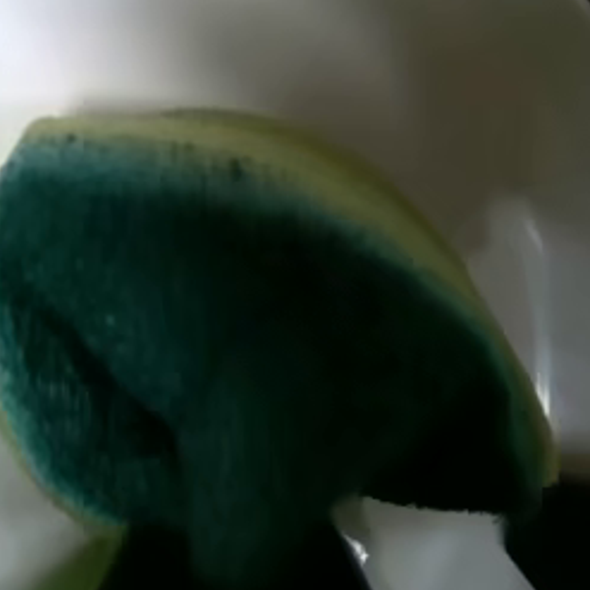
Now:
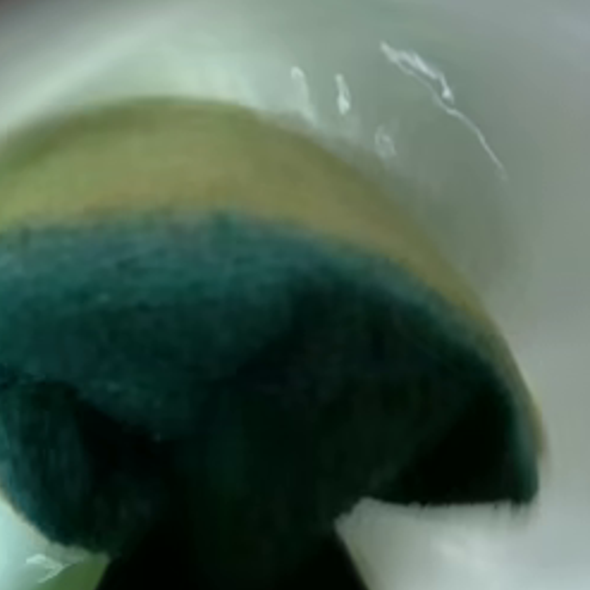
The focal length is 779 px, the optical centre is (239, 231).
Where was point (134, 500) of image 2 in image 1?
on the gripper
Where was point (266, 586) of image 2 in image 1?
on the gripper
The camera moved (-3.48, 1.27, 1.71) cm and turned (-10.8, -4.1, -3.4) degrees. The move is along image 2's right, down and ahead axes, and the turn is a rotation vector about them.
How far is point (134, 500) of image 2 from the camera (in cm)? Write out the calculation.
Match in image 1: it moves with the camera, so can't triangulate
Estimated depth ≈ 8.9 cm
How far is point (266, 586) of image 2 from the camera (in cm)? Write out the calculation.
Match in image 1: it moves with the camera, so can't triangulate
Estimated depth ≈ 7.5 cm
